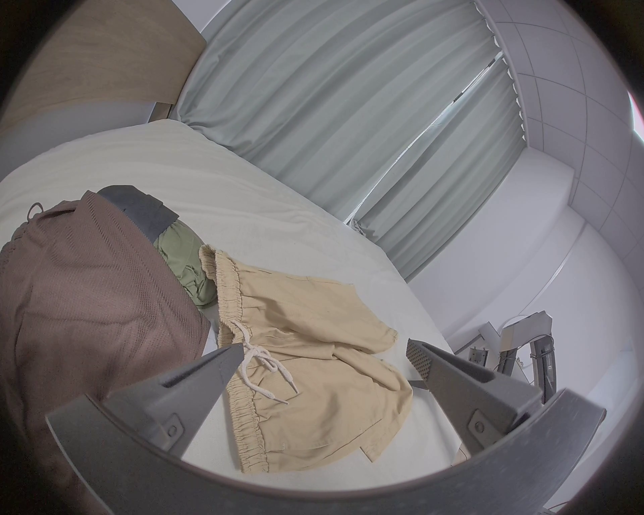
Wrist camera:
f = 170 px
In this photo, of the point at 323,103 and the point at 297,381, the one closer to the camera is the point at 297,381.
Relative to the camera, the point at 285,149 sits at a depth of 96 cm.
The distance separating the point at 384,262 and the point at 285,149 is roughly 106 cm.
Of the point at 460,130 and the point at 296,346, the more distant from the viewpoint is the point at 460,130.
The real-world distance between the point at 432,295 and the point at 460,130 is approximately 182 cm.
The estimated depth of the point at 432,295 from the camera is 194 cm.
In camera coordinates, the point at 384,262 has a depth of 131 cm.
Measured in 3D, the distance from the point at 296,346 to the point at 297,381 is 5 cm.
